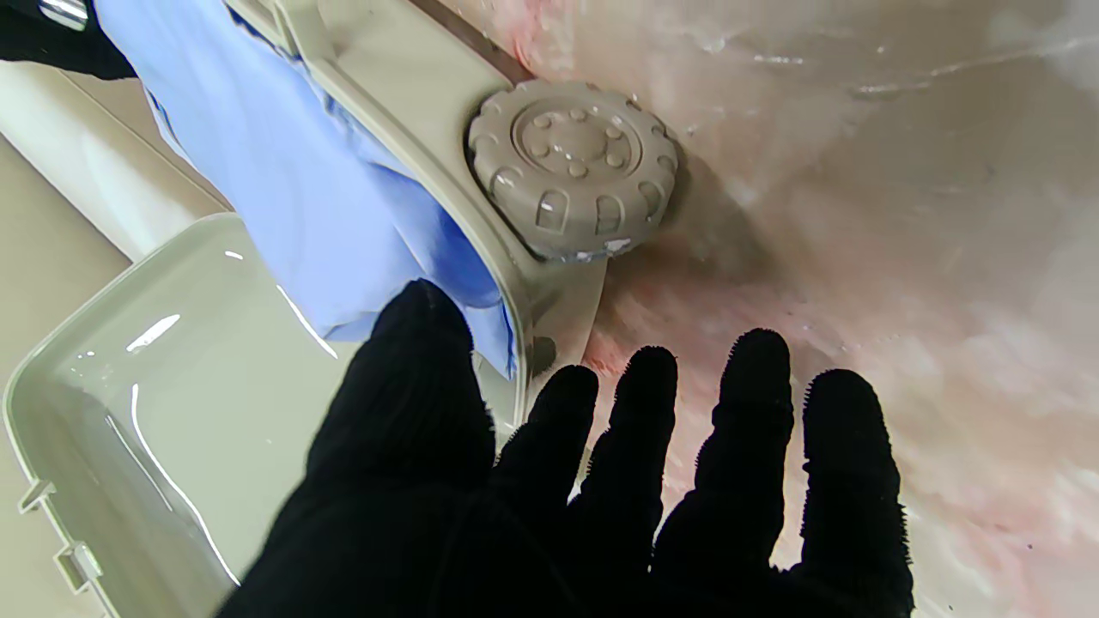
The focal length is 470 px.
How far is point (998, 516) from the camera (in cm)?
14.0
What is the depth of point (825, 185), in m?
0.118
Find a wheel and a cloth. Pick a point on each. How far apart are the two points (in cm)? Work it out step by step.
Wheel: at (573, 153), depth ≈ 12.1 cm
Cloth: at (353, 230), depth ≈ 14.0 cm
Offset in the image plane ≈ 6.7 cm
Depth offset = 14.0 − 12.1 = 1.9 cm
Total distance = √(offset in the image plane² + depth offset²) = √(6.7² + 1.9²) = 7.0 cm
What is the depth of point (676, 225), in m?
0.160
